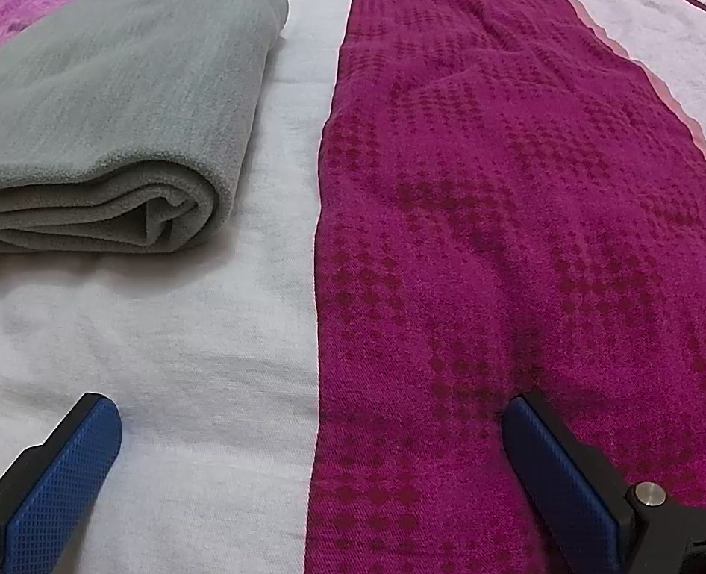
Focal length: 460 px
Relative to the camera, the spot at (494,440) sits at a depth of 95 millimeters.
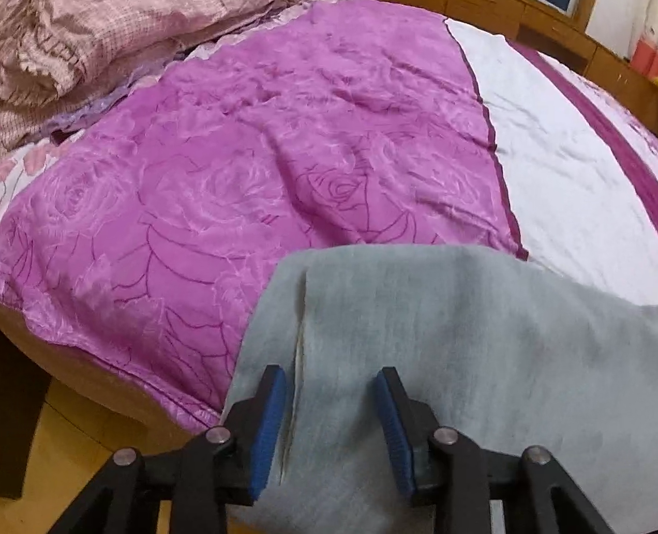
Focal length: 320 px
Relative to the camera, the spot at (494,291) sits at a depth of 119 millimeters.
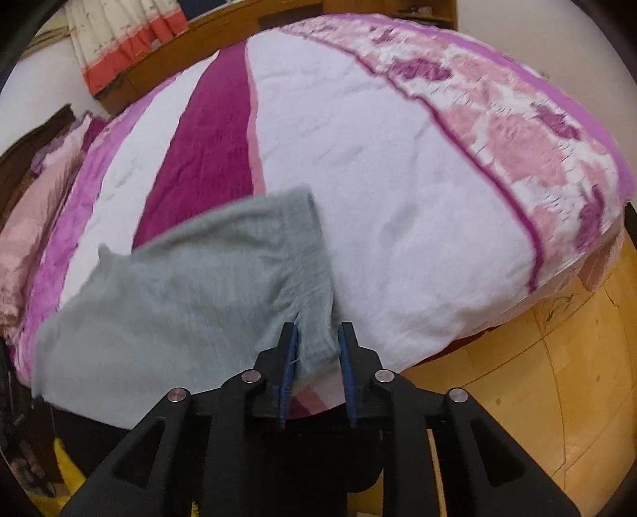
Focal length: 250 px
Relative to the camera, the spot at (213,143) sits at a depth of 290 millimeters.
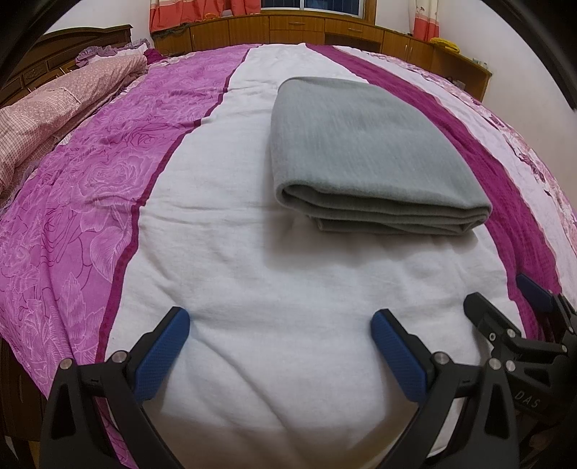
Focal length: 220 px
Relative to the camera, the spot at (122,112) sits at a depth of 316 millimeters.
